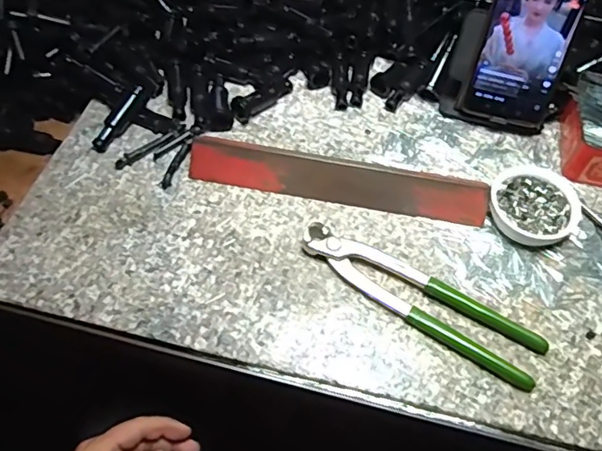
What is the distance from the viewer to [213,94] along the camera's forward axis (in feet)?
1.761

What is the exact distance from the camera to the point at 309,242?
17.64 inches

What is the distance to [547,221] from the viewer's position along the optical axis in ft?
1.504

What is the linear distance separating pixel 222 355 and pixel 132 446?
0.387ft

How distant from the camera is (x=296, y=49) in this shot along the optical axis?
1.844 ft

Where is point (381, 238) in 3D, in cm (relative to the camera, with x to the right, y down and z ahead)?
(6.9, 1.1, 46.8)

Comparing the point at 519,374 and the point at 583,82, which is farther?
the point at 583,82

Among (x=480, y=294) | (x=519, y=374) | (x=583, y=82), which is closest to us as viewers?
(x=519, y=374)

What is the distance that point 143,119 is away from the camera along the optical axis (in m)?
0.531

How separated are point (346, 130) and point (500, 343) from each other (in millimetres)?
242

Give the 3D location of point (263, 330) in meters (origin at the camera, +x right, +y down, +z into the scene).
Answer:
(-0.027, 0.079, 0.423)

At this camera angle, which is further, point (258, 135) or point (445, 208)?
point (258, 135)

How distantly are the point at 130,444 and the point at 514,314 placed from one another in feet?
1.045

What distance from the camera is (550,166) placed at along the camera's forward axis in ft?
1.680

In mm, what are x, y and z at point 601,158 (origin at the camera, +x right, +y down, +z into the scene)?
(266, -59, 470)

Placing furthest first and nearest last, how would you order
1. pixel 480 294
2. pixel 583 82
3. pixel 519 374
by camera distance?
pixel 583 82, pixel 480 294, pixel 519 374

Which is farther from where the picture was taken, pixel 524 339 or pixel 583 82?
pixel 583 82

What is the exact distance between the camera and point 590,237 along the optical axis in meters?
0.467

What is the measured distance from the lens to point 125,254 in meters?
0.460

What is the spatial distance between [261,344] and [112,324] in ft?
0.373

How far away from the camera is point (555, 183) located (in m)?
0.472

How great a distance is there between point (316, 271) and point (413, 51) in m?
0.258

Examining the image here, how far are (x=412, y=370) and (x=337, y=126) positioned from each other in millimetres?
247
